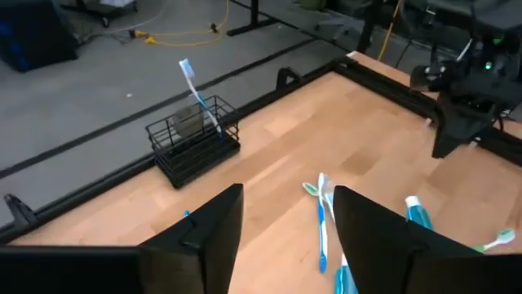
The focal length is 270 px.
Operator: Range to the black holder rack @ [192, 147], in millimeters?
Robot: 524 millimeters
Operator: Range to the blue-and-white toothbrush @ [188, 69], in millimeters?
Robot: 448 millimeters
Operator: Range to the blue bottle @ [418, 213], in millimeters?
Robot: 457 millimeters
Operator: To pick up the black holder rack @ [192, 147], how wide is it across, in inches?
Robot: 4.9 inches
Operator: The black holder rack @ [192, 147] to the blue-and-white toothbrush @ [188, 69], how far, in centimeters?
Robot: 15.2 centimeters
